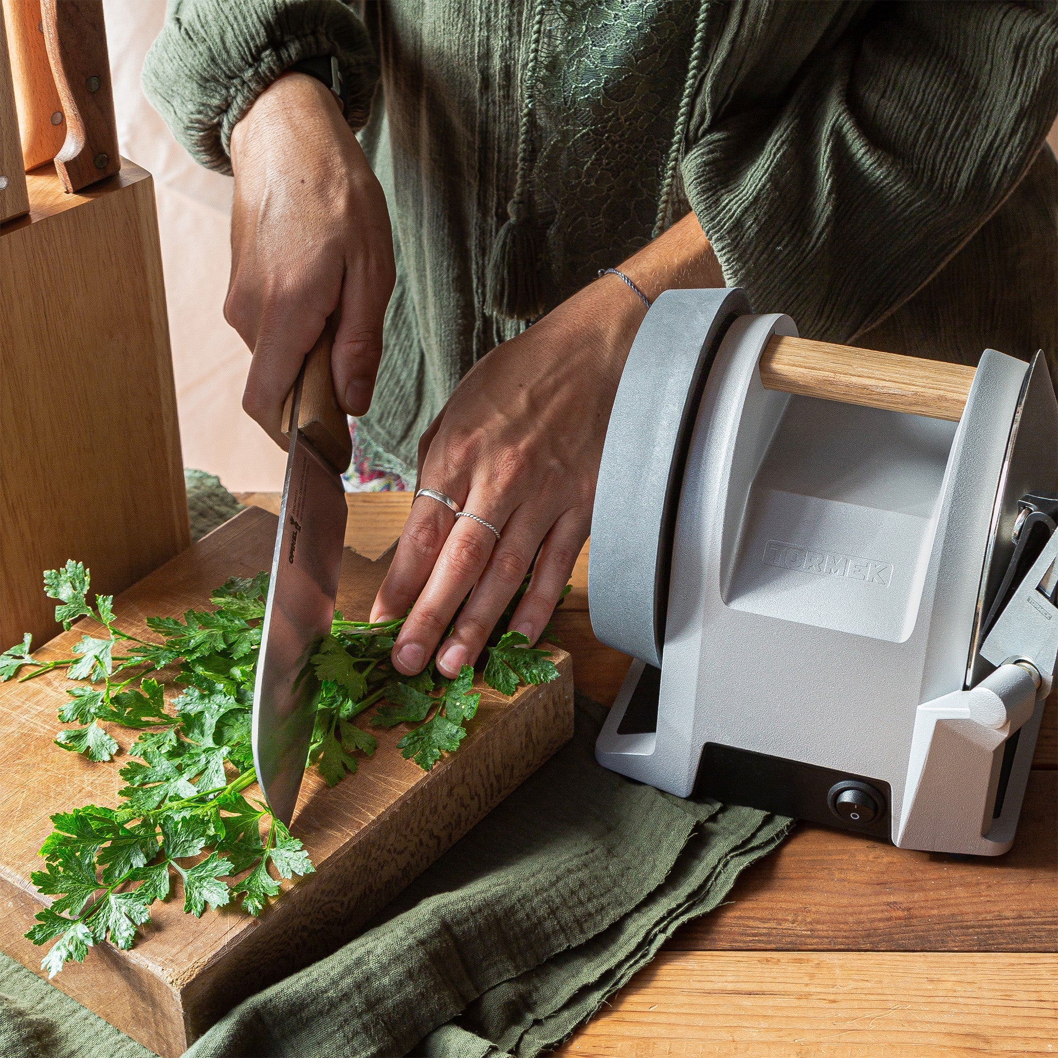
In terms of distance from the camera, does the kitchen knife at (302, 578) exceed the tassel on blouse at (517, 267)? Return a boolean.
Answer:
False
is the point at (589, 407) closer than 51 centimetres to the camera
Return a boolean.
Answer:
False
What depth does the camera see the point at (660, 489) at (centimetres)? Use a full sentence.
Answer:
Relative to the camera, the point at (660, 489) sits at a depth of 59.1 centimetres.
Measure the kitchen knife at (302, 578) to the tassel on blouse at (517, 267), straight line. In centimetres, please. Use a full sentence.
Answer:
The real-world distance between the kitchen knife at (302, 578) and the tassel on blouse at (517, 267) is approximately 25.3 centimetres.
